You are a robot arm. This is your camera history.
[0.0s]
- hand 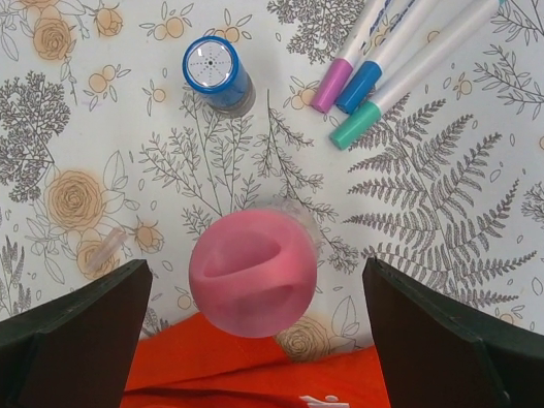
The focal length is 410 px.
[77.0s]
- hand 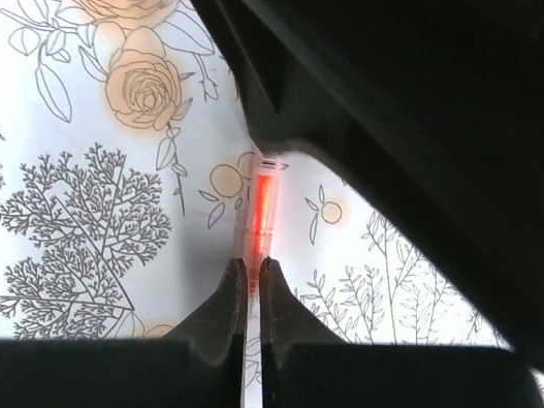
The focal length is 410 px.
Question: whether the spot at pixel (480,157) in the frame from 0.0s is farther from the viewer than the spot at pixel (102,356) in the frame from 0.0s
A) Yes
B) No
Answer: A

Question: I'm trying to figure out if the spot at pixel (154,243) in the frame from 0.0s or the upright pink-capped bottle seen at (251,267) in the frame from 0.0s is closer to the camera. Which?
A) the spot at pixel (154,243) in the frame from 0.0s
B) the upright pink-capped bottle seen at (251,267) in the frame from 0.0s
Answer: B

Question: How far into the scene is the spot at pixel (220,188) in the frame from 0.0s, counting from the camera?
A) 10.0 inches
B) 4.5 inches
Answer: A

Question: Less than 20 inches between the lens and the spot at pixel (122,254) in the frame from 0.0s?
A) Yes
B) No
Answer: A

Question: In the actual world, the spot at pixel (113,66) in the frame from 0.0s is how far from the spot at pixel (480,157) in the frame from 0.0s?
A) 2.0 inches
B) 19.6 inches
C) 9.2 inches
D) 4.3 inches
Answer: C

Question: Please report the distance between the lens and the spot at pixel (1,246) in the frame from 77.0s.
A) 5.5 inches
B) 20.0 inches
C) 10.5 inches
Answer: A

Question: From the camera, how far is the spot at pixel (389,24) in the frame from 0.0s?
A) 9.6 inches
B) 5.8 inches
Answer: A

